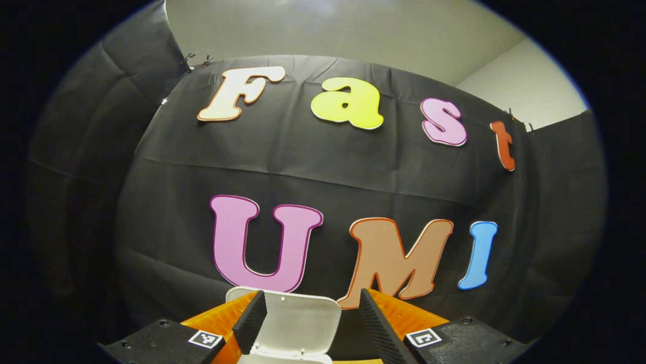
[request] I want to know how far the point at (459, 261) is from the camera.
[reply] 46.1 centimeters
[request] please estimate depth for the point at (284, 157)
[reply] 50.4 centimeters
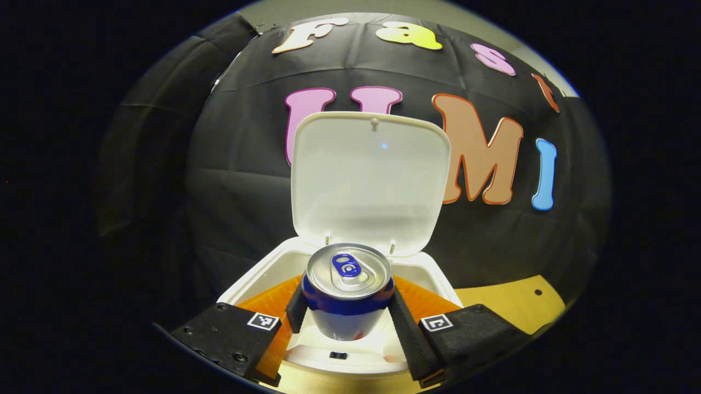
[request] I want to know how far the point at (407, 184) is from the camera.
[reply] 18.3 centimeters
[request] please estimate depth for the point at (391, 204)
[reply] 19.3 centimeters
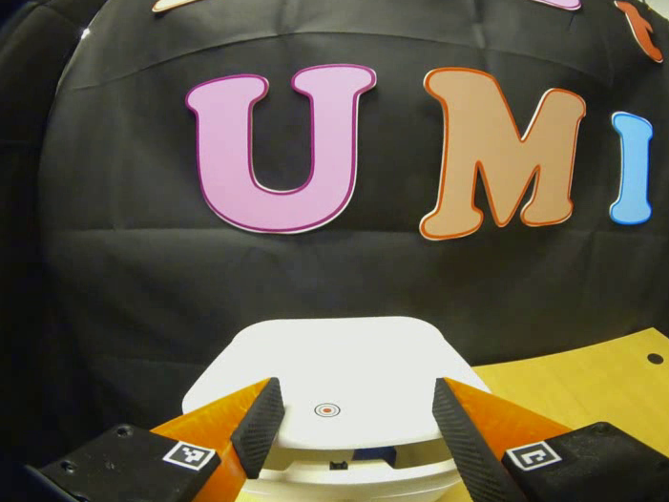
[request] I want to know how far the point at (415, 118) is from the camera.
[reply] 39.4 centimeters
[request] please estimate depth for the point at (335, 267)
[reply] 48.0 centimeters
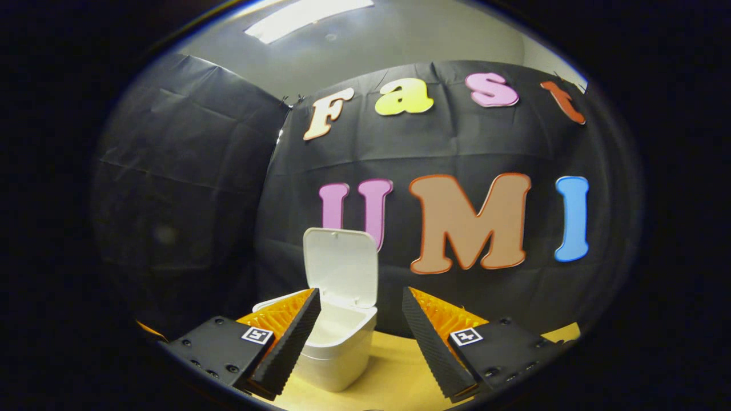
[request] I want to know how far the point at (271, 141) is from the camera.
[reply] 95.7 centimeters
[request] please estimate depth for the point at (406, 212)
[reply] 55.8 centimeters
